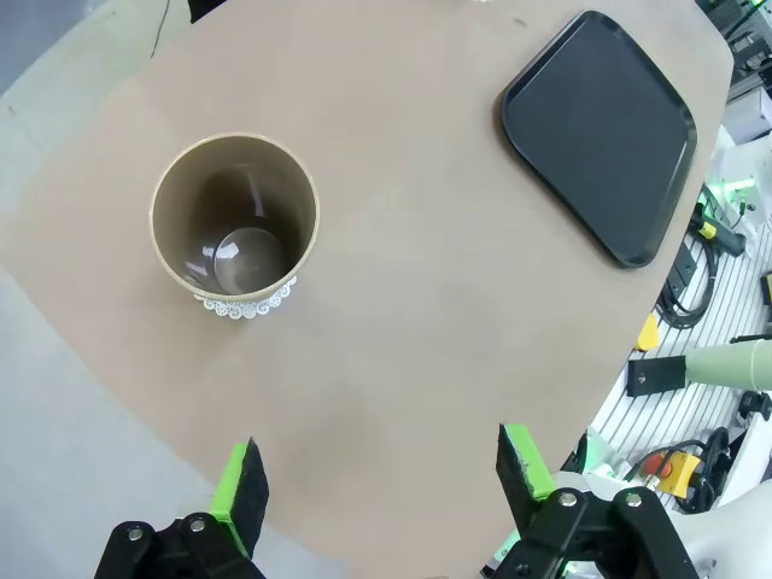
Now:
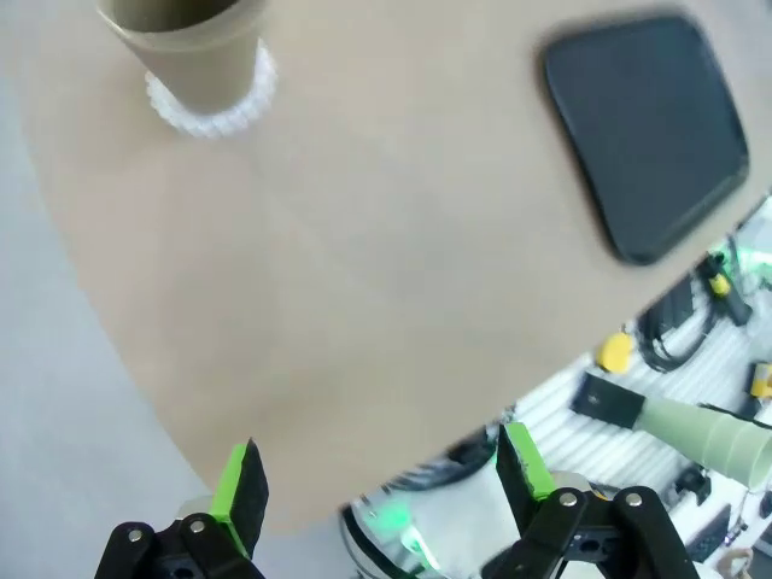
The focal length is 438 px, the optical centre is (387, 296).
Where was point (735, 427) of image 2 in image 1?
[769, 348]
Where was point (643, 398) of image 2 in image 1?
[683, 357]
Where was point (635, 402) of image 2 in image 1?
[678, 364]
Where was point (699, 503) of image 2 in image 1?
[766, 418]
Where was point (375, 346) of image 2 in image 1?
[472, 430]
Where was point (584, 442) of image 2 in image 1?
[650, 416]
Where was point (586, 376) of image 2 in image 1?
[629, 363]
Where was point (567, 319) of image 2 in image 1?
[604, 337]
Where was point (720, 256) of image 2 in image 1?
[699, 206]
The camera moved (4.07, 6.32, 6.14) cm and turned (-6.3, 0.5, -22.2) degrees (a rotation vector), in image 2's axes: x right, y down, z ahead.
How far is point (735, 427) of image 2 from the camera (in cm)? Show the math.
Match in image 1: (769, 348)
Lens distortion: too large to triangulate
Depth ≈ 45.9 cm
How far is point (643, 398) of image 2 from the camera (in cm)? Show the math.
Match in image 1: (683, 357)
Lens distortion: too large to triangulate
Depth ≈ 61.4 cm
